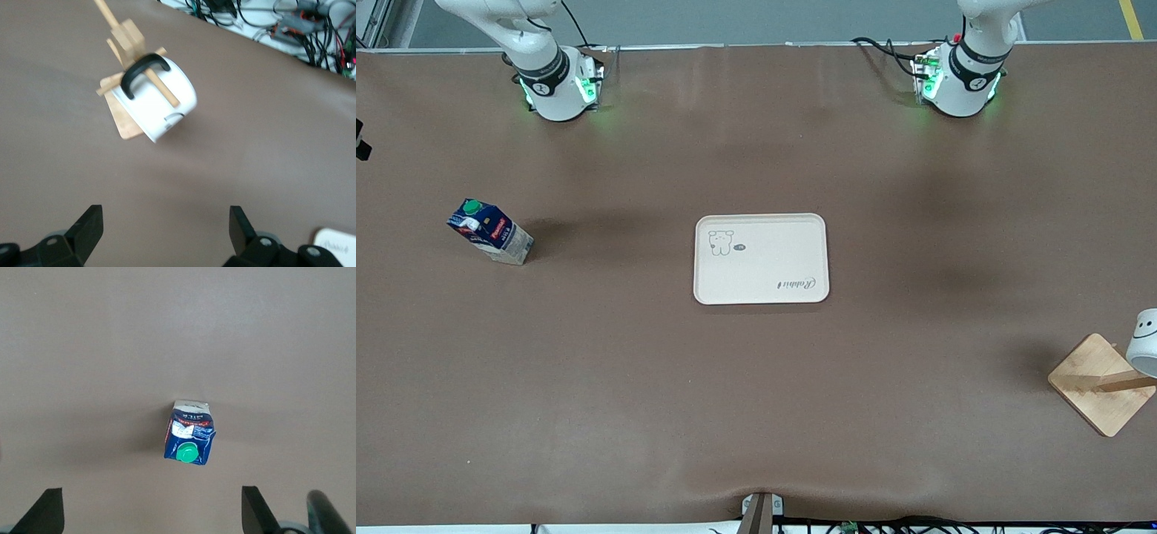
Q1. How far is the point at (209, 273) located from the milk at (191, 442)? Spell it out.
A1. thirty-six centimetres

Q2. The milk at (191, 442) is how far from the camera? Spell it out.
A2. forty-seven centimetres

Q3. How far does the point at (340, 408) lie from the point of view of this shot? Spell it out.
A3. sixty-seven centimetres

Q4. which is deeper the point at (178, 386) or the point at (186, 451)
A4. the point at (178, 386)

